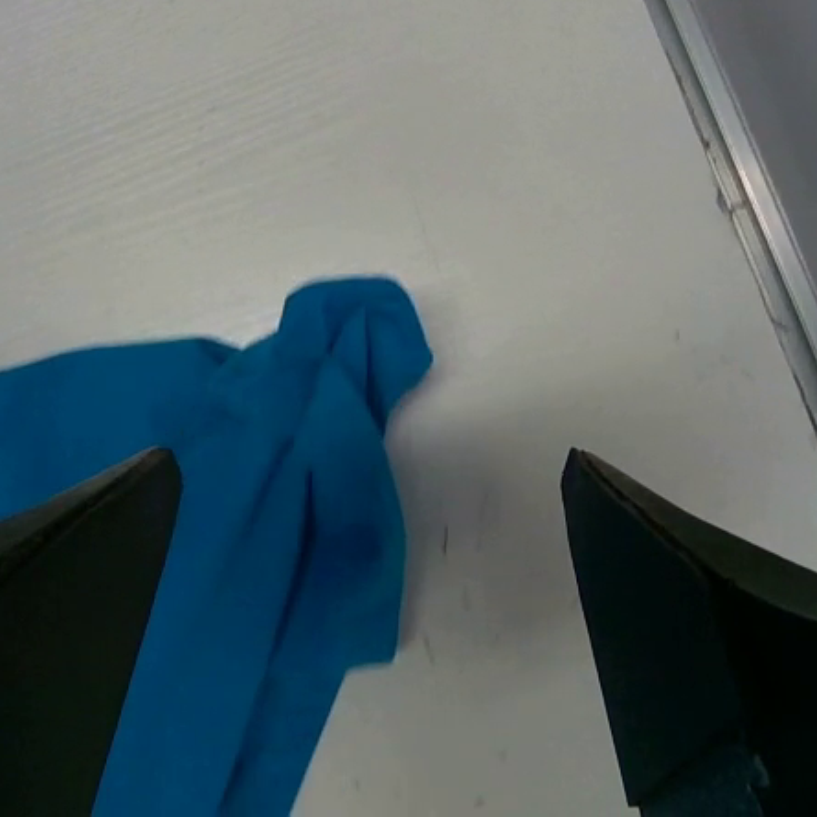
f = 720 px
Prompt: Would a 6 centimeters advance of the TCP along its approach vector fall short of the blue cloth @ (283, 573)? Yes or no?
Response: no

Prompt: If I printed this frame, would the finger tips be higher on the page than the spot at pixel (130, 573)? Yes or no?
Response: yes

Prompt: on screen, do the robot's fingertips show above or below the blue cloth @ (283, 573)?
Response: above

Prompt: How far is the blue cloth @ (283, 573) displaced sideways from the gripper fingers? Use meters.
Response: 0.040 meters to the left

